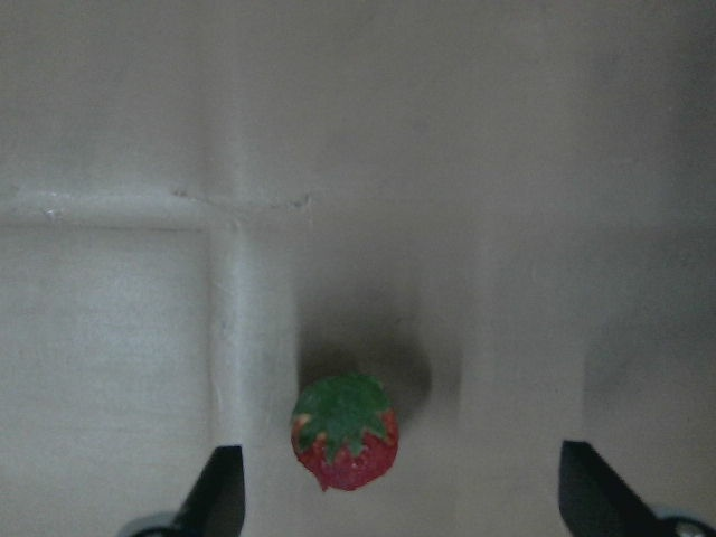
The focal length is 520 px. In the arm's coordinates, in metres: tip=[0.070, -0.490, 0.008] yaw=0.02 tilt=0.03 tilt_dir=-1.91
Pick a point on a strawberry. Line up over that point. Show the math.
Strawberry: at (344, 432)
Going straight down, the gripper lands at: (397, 441)
Error right in the image ≈ -0.017 m
Error up in the image ≈ 0.015 m
Image right, in the arm's axes = (cos(yaw), sin(yaw)) = (cos(0.02), sin(0.02)) = (1.000, 0.020)
Image up, in the arm's axes = (-sin(yaw), cos(yaw)) = (-0.020, 1.000)
Move = error right × image right + error up × image up = -0.017 × (1.000, 0.020) + 0.015 × (-0.020, 1.000) = (-0.017, 0.015) m
Goal = tip + move = (0.070, -0.490) + (-0.017, 0.015) = (0.053, -0.475) m
Distance to move = √((-0.017)² + 0.015²) = 0.023 m
Lined up to begin with (within 0.02 m)? 0.023 ≥ 0.02, so no
